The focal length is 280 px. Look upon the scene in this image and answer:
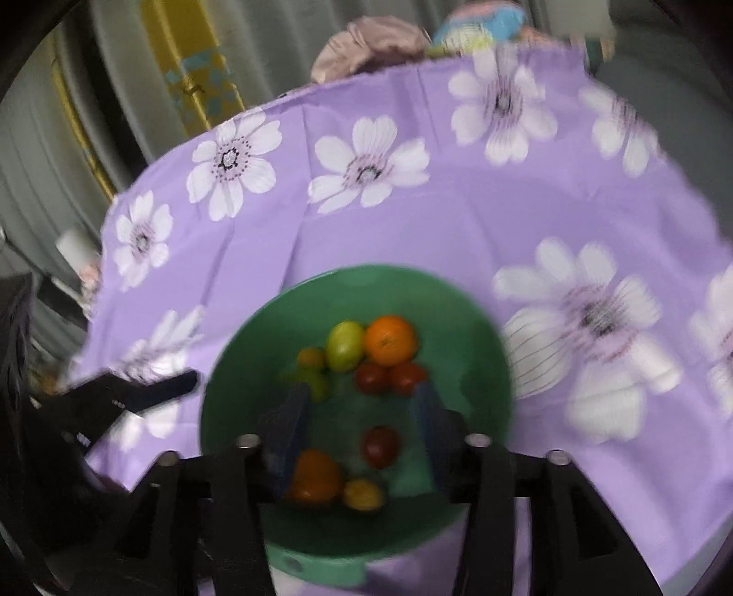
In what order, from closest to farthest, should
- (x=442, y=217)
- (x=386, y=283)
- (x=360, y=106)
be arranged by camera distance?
1. (x=386, y=283)
2. (x=442, y=217)
3. (x=360, y=106)

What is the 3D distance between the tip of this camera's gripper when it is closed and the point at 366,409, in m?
0.10

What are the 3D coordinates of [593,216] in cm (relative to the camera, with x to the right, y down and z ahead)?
(36.5, -15.7, 32.0)

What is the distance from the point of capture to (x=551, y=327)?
8.84 inches

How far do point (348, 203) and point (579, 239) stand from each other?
36.4 centimetres

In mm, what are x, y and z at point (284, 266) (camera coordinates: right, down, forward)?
(-108, -65, 365)

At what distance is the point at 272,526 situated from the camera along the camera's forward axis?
12.3 centimetres

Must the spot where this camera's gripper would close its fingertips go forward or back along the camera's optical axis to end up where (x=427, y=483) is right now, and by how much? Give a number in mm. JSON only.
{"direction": "forward", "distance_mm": 42}

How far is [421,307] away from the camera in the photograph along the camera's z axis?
210 mm

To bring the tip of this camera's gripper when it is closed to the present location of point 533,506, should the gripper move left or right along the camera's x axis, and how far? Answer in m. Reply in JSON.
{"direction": "right", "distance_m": 0.046}

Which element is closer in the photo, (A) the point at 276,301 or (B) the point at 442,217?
(A) the point at 276,301

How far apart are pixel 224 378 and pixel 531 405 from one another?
0.804ft

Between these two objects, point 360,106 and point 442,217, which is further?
point 360,106

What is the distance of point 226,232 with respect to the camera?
50.9 cm

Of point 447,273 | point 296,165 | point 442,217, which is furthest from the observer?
point 296,165

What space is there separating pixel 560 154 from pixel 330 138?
1.485 ft

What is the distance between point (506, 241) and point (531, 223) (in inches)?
2.63

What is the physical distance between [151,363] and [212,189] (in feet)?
1.32

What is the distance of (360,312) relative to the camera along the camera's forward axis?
0.24 meters

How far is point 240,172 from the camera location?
497 millimetres

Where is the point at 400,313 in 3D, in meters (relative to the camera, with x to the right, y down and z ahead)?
(0.029, -0.001, 0.228)

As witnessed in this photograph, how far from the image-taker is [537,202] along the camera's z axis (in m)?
0.36

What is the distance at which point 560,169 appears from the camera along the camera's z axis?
0.38 m

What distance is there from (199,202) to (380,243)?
45.2 centimetres

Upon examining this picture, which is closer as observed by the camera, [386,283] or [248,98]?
[386,283]

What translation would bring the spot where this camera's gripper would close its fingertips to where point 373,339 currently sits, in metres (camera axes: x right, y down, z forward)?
(0.006, -0.017, 0.097)

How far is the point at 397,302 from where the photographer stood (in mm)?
222
